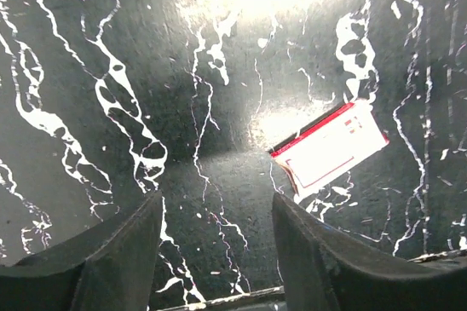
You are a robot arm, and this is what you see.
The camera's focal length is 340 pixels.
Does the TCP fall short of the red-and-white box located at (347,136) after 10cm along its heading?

no

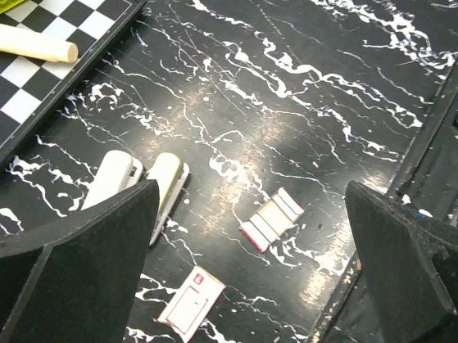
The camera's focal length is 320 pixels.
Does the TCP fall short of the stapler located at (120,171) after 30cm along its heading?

no

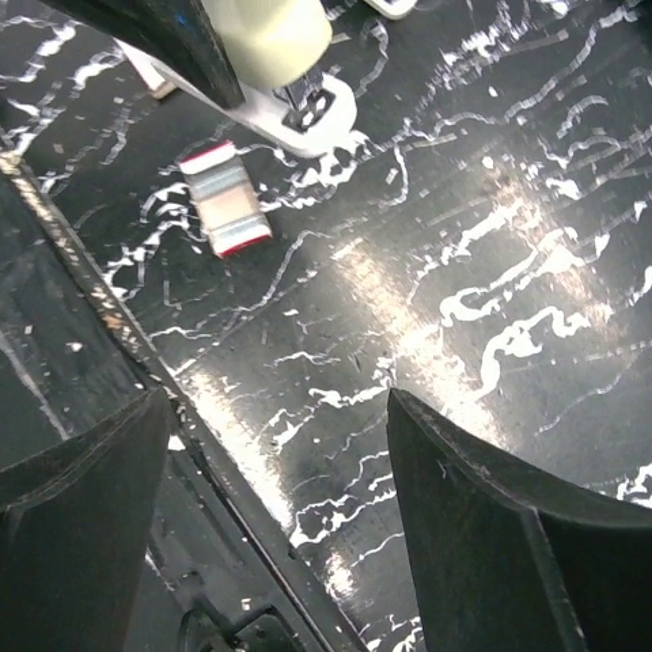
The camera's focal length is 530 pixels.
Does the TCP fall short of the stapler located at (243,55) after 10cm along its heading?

no

